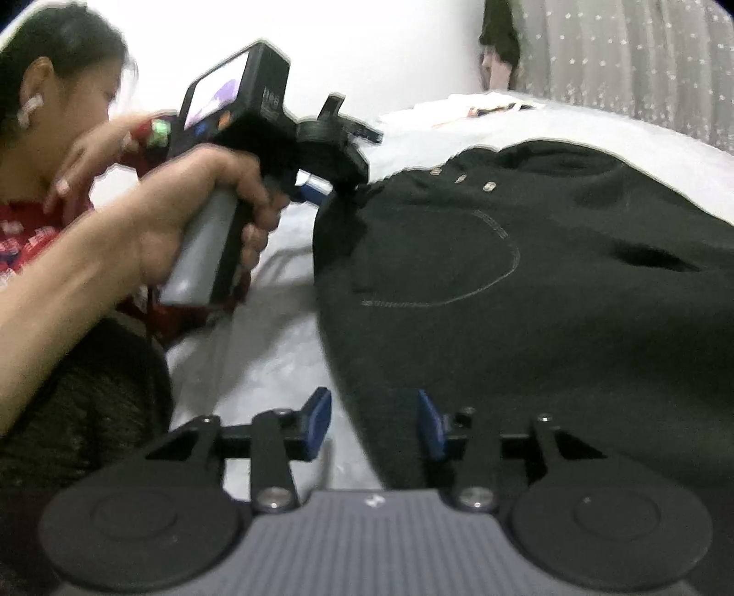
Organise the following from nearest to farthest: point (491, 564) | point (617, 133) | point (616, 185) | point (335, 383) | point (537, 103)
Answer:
point (491, 564) → point (335, 383) → point (616, 185) → point (617, 133) → point (537, 103)

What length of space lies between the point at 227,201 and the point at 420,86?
2.132 meters

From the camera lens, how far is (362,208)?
350mm

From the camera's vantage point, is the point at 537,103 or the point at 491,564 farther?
the point at 537,103

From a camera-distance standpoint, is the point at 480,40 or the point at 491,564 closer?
the point at 491,564

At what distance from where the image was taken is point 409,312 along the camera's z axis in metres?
0.236

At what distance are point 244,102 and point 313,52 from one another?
5.582ft

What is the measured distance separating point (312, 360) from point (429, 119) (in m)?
1.017

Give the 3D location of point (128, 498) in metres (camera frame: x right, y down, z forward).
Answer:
(-0.047, 0.035, 0.046)

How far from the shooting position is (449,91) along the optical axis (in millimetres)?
1919

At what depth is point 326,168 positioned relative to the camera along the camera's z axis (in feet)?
0.852

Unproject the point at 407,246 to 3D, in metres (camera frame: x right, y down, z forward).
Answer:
(0.029, -0.062, 0.293)

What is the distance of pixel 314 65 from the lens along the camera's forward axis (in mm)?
1386

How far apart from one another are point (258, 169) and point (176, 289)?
0.097m

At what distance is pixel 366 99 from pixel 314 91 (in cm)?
32.4

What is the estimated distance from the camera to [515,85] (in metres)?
1.909

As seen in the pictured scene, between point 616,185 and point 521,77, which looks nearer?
point 616,185

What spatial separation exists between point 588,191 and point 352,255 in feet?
0.959

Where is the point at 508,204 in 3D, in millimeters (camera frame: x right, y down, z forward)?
(135, -113, 310)

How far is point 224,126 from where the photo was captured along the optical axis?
178 millimetres

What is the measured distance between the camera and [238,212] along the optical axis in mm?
209

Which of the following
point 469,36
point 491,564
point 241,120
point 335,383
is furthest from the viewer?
point 469,36

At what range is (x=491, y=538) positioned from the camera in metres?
0.044
